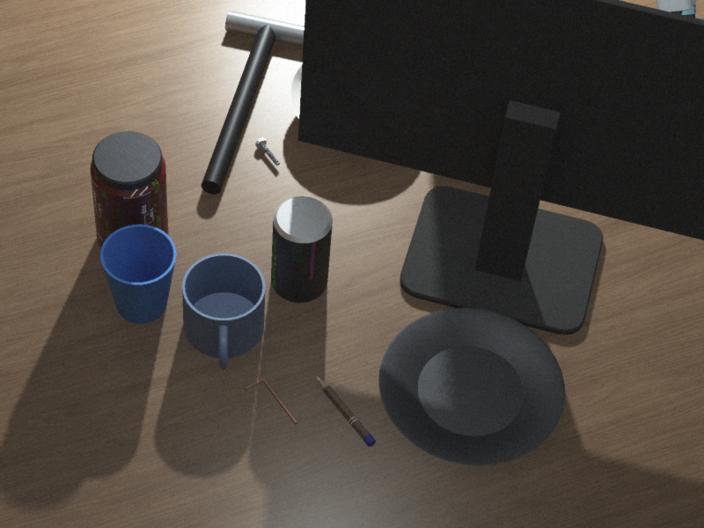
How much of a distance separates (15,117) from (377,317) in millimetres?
529

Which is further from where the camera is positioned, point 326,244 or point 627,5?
point 326,244

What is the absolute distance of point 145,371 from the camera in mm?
1944

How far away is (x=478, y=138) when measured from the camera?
1.91 m

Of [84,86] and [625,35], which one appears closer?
[625,35]

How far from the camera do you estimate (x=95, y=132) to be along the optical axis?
84.58 inches

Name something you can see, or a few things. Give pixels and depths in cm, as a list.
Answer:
- can [301, 249]: 192.6 cm
- jar [128, 184]: 190.9 cm

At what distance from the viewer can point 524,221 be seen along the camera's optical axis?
195.1 centimetres

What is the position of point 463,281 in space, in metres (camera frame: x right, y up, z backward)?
(0.130, -0.020, -2.033)

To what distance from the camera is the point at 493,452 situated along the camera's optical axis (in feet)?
6.21

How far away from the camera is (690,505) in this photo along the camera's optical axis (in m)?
1.88

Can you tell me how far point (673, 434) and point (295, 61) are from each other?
692 mm

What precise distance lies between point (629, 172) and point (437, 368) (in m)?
0.31

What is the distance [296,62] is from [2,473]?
2.244ft

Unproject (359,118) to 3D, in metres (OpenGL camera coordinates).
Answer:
(0.008, 0.161, -1.931)

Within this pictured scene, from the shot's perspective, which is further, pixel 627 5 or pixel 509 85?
pixel 509 85

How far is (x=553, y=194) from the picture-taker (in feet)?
6.38

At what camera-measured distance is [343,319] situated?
2002 mm
